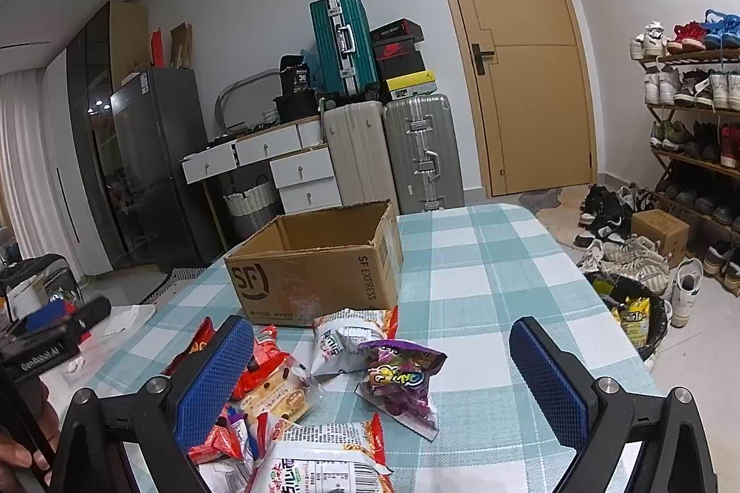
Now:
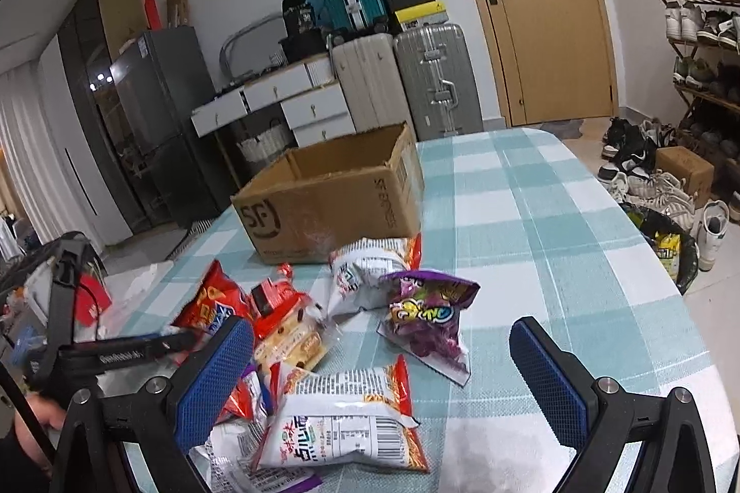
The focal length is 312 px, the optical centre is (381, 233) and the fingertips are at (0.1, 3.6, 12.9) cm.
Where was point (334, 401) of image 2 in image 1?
[317, 448]
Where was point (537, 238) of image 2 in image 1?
[505, 311]
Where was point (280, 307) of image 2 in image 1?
[266, 365]
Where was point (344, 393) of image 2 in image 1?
[326, 442]
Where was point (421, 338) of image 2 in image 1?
[394, 399]
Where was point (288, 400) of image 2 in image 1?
[277, 445]
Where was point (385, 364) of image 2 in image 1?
[362, 420]
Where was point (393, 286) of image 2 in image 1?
[371, 353]
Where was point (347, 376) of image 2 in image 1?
[329, 428]
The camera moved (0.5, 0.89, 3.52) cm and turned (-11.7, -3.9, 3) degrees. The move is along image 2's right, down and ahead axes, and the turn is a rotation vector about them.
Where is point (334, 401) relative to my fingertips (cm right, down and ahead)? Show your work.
In image 1: (317, 448)
Lens distortion: too large to triangulate
Depth by eye ~ 17.5 cm
Right of the camera ~ -3.0 cm
Down from the camera ~ 10.6 cm
From the fingertips = (right, down, depth) - fingertips = (-3.0, 10.6, 17.5) - (0.1, 3.6, 12.9) = (-3.1, 7.0, 4.6) cm
Is that point where the fingertips would close? no
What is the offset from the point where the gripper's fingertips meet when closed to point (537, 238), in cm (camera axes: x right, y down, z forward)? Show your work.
In image 1: (505, 311)
Lens distortion: small
With the camera's turn undone = (505, 311) rotated by (11.7, 3.9, -3) degrees = (529, 240)
Shift in x = 529 - 537 = -8 px, too small to triangulate
Depth by eye ~ 32.0 cm
Right of the camera ~ 17.6 cm
Down from the camera ~ 0.6 cm
From the fingertips = (right, down, depth) - fingertips = (17.6, 0.6, 32.0) - (0.1, 3.6, 12.9) = (17.5, -3.0, 19.1) cm
Is that point where the fingertips would close? no
